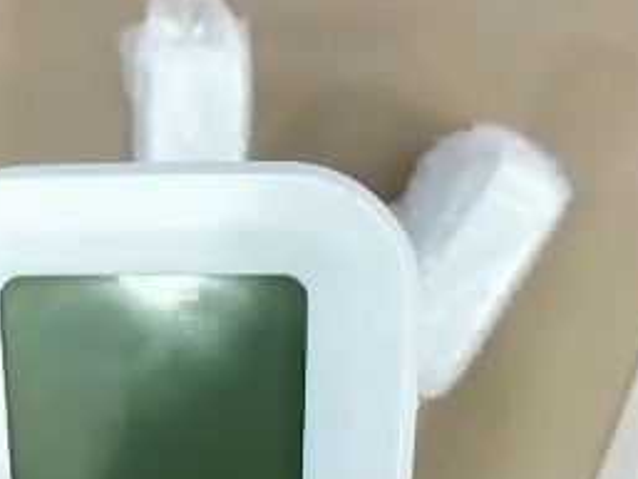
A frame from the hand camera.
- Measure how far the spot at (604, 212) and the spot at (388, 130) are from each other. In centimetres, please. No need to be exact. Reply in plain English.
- About 15cm.
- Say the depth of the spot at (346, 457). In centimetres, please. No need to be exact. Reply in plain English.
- The camera is 11cm from the spot at (346, 457).
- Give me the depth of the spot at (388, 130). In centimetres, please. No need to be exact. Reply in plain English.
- 55cm.
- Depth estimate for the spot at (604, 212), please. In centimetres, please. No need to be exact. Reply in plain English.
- Around 57cm.
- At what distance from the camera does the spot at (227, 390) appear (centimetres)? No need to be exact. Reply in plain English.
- 11cm.
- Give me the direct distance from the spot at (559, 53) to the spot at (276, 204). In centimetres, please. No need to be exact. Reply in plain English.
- I get 49cm.
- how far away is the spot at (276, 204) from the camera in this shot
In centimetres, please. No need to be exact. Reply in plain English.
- It's roughly 10cm from the lens.
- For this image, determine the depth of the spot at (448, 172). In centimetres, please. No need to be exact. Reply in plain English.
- Looks like 49cm.
